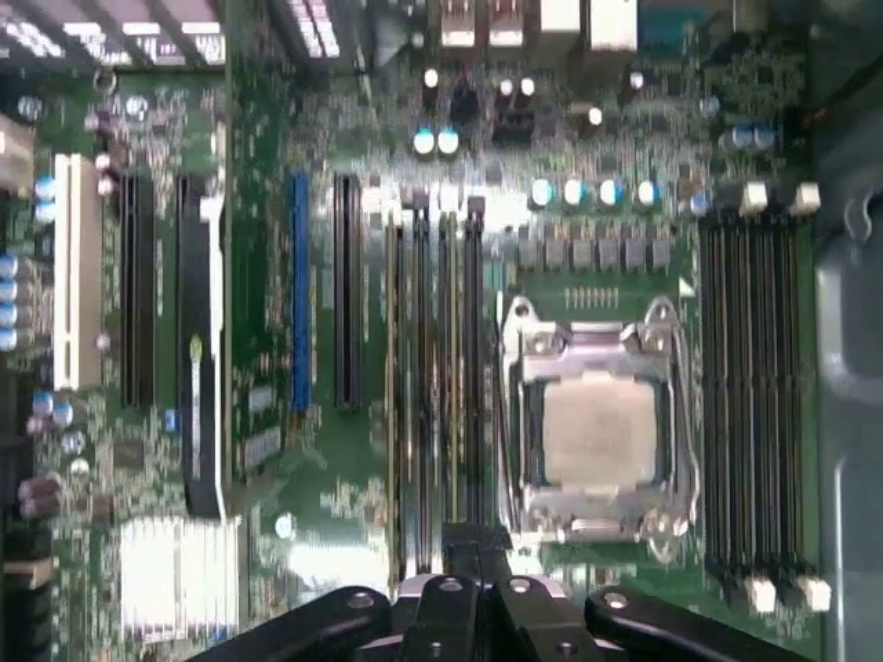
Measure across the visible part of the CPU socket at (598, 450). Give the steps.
True span ≈ 8.3 cm
Opposite edges: (598, 323), (598, 539)
Span in the image = 539 - 323 = 216 px
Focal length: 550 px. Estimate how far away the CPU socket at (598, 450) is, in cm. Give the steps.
Distance from the camera = focal length × true span / span in the image = 550 × 8.3 / 216 = 21.1 cm
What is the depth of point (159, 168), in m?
0.214
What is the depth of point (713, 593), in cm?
21.4
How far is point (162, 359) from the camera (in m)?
0.212
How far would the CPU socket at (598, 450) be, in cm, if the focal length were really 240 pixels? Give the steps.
Distance from the camera = focal length × true span / span in the image = 240 × 8.3 / 216 = 9.2 cm
